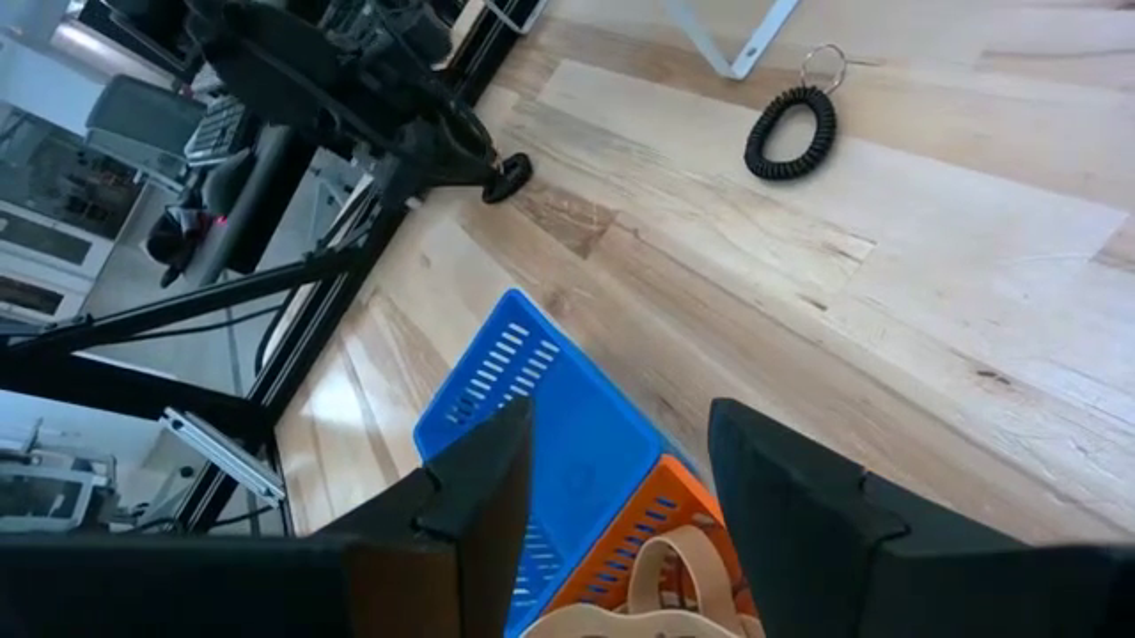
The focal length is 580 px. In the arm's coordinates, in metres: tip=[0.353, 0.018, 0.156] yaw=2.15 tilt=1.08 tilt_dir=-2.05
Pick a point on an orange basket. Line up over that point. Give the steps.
Orange basket: pixel (671, 504)
Where the gripper would land: (901, 535)
Gap right in the image ≈ -0.076 m
Gap up in the image ≈ 0.016 m
Image right, in the arm's axes = (cos(yaw), sin(yaw)) = (cos(2.15), sin(2.15)) = (-0.547, 0.837)
Image up, in the arm's axes = (-sin(yaw), cos(yaw)) = (-0.837, -0.547)
Move = gap right * image right + gap up * image up = -0.076 * (-0.547, 0.837) + 0.016 * (-0.837, -0.547) = (0.028, -0.072) m
Goal = tip + move = (0.353, 0.018) + (0.028, -0.072) = (0.381, -0.054) m
Length of the move = sqrt(0.028^2 + (-0.072)^2) = 0.077 m
Lined up already (within 0.02 m)? 0.077 >= 0.02, so no
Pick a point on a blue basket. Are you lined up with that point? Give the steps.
Blue basket: pixel (596, 442)
Where the gripper would land: (901, 535)
Gap right in the image ≈ -0.143 m
Gap up in the image ≈ 0.066 m
Image right, in the arm's axes = (cos(yaw), sin(yaw)) = (cos(2.15), sin(2.15)) = (-0.547, 0.837)
Image up, in the arm's axes = (-sin(yaw), cos(yaw)) = (-0.837, -0.547)
Move = gap right * image right + gap up * image up = -0.143 * (-0.547, 0.837) + 0.066 * (-0.837, -0.547) = (0.023, -0.156) m
Goal = tip + move = (0.353, 0.018) + (0.023, -0.156) = (0.376, -0.138) m
Length of the move = sqrt(0.023^2 + (-0.156)^2) = 0.158 m
Lined up (within 0.02 m)? 0.158 >= 0.02, so no
